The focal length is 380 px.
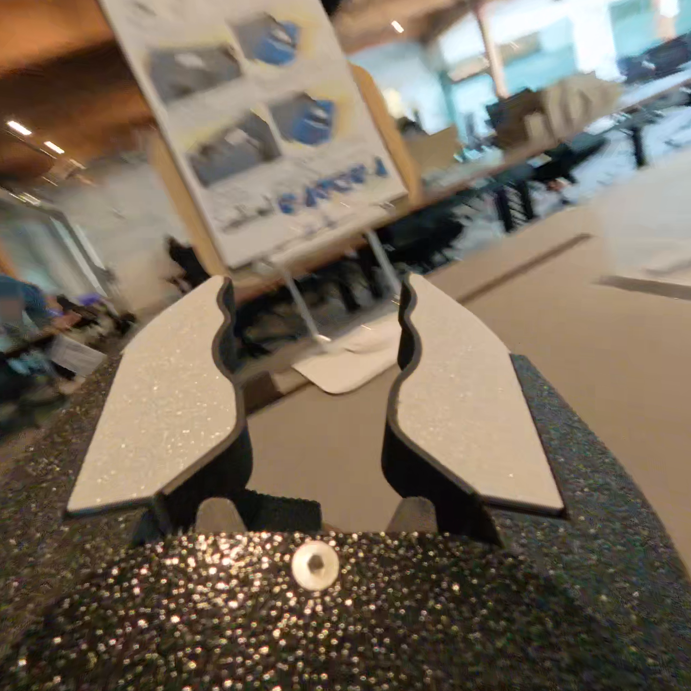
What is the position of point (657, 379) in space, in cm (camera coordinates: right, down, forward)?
(23.2, 2.2, 30.4)

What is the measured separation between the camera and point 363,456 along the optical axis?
34.4 centimetres

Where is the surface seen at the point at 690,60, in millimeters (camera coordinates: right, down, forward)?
(3361, -2824, 3694)

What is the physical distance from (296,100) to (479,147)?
3.72m

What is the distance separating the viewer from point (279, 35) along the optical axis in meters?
0.49

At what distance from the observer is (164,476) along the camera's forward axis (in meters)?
0.06

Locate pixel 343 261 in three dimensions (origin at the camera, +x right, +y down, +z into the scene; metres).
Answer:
(-0.018, -0.424, 1.816)

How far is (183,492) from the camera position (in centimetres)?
6.4

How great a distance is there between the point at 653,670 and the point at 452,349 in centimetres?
5.7

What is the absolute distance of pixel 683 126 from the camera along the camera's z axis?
403.0 centimetres

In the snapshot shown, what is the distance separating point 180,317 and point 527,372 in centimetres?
8.7

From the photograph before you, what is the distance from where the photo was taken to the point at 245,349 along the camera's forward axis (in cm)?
264.6

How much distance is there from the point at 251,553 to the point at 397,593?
0.063ft

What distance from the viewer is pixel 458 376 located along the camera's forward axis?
0.09 m

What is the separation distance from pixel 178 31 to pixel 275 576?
0.65 meters

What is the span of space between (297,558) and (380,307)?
61.0cm

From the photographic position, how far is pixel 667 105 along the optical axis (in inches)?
90.24

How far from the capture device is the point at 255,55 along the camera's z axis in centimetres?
48.1
